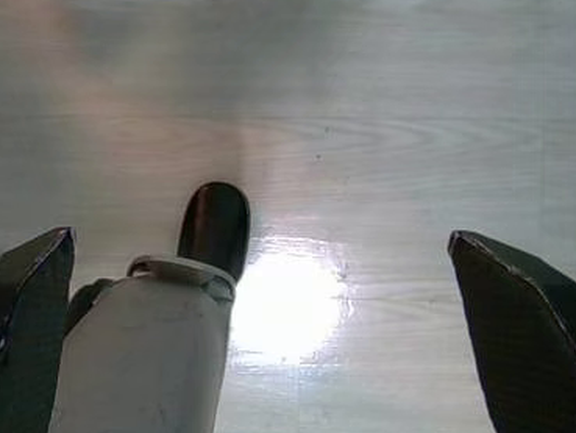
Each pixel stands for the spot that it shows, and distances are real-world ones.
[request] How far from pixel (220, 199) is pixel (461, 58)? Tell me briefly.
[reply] approx 27.3 centimetres
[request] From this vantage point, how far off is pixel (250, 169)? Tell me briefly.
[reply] Depth: 63.8 centimetres.
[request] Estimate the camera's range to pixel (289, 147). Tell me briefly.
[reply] Approximately 62.8 centimetres.
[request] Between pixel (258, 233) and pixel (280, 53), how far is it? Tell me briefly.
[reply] Estimated: 18.1 centimetres.
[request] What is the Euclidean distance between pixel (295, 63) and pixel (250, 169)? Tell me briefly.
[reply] Around 11.5 centimetres.
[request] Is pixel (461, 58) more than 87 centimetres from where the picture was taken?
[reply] No
